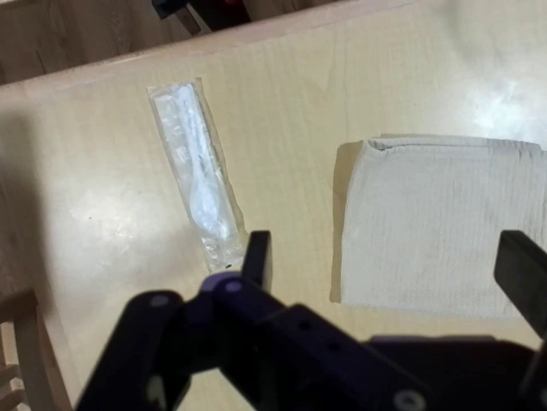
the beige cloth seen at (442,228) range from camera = 43 centimetres
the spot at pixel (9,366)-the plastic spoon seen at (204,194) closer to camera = the plastic spoon seen at (204,194)
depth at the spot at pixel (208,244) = 46 centimetres
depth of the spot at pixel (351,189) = 42 centimetres
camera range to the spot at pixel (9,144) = 48 centimetres
